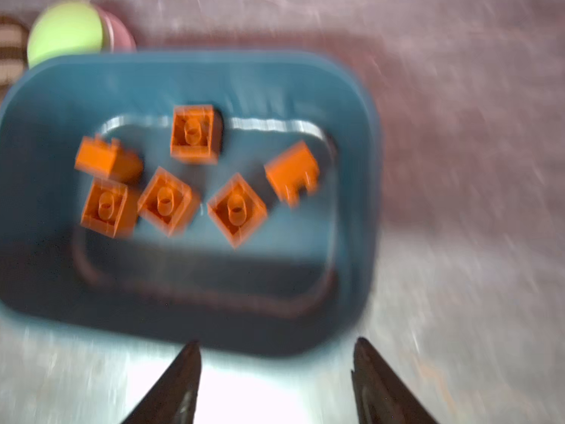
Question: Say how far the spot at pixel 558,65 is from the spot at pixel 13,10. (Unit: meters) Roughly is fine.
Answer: They're about 0.49 meters apart.

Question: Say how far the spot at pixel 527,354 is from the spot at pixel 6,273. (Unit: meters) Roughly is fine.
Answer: They're about 0.36 meters apart.

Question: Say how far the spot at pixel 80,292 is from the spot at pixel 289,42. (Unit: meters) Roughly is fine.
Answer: They're about 0.25 meters apart.

